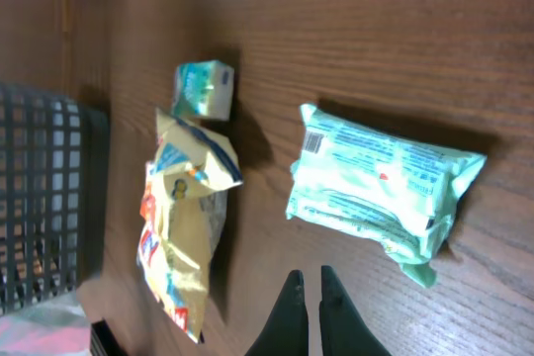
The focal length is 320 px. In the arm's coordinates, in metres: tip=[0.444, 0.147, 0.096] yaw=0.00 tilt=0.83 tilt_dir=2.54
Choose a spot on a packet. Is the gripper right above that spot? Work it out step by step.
Packet: at (381, 186)
Spot straight below the gripper: (424, 245)
Gap right in the picture: about -0.022 m
Gap up in the picture: about 0.030 m
Picture right, in the arm's axes = (cos(yaw), sin(yaw)) = (cos(0.00), sin(0.00)) = (1.000, 0.000)
Picture up, in the arm's axes = (-sin(yaw), cos(yaw)) = (0.000, 1.000)
Move = gap right * picture right + gap up * picture up = -0.022 * (1.000, 0.000) + 0.030 * (0.000, 1.000) = (-0.022, 0.030) m
Target = tip + move = (0.444, 0.147) + (-0.022, 0.030) = (0.422, 0.177) m
Length of the move = sqrt((-0.022)^2 + 0.030^2) = 0.037 m
Lined up (within 0.02 m)? 0.037 >= 0.02, so no
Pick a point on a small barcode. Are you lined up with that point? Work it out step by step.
Small barcode: at (312, 139)
Spot straight below the gripper: (424, 245)
Gap right in the picture: about -0.070 m
Gap up in the picture: about 0.058 m
Picture right, in the arm's axes = (cos(yaw), sin(yaw)) = (cos(0.00), sin(0.00)) = (1.000, 0.000)
Picture up, in the arm's axes = (-sin(yaw), cos(yaw)) = (0.000, 1.000)
Move = gap right * picture right + gap up * picture up = -0.070 * (1.000, 0.000) + 0.058 * (0.000, 1.000) = (-0.070, 0.058) m
Target = tip + move = (0.444, 0.147) + (-0.070, 0.058) = (0.374, 0.205) m
Length of the move = sqrt((-0.070)^2 + 0.058^2) = 0.091 m
Lined up (within 0.02 m)? 0.091 >= 0.02, so no
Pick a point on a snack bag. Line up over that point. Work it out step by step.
Snack bag: at (192, 174)
Spot straight below the gripper: (424, 245)
Gap right in the picture: about -0.179 m
Gap up in the picture: about 0.037 m
Picture right, in the arm's axes = (cos(yaw), sin(yaw)) = (cos(0.00), sin(0.00)) = (1.000, 0.000)
Picture up, in the arm's axes = (-sin(yaw), cos(yaw)) = (0.000, 1.000)
Move = gap right * picture right + gap up * picture up = -0.179 * (1.000, 0.000) + 0.037 * (0.000, 1.000) = (-0.179, 0.037) m
Target = tip + move = (0.444, 0.147) + (-0.179, 0.037) = (0.265, 0.184) m
Length of the move = sqrt((-0.179)^2 + 0.037^2) = 0.183 m
Already lined up (within 0.02 m)? 0.183 >= 0.02, so no
